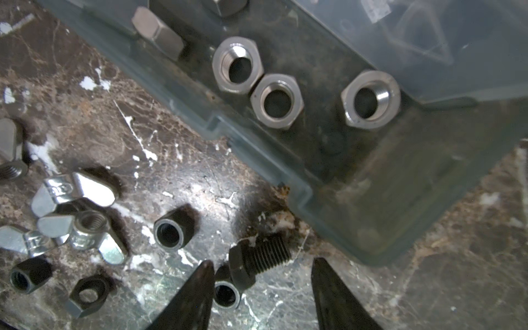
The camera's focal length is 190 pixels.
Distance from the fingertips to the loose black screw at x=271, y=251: 0.014 m.
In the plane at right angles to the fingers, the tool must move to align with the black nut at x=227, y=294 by 0.023 m to the left and 0.037 m down.
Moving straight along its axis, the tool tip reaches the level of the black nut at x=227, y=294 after 0.010 m.
